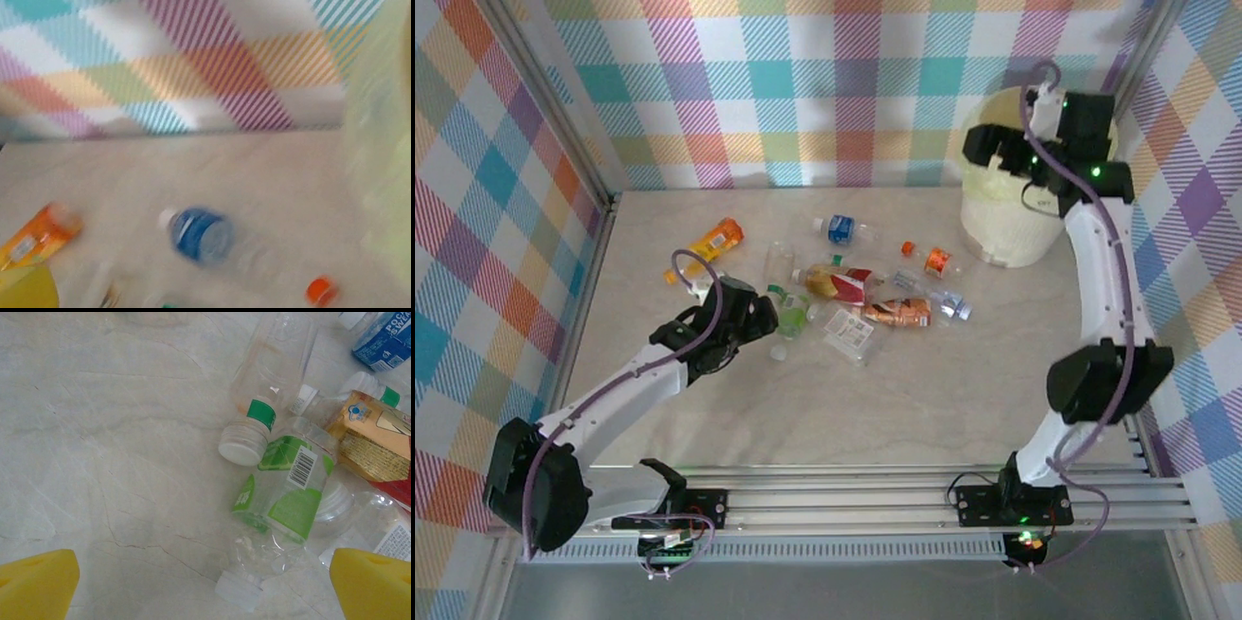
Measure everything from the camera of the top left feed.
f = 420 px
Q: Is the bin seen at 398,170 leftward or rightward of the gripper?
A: right
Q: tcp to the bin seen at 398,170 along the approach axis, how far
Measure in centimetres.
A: 9.7
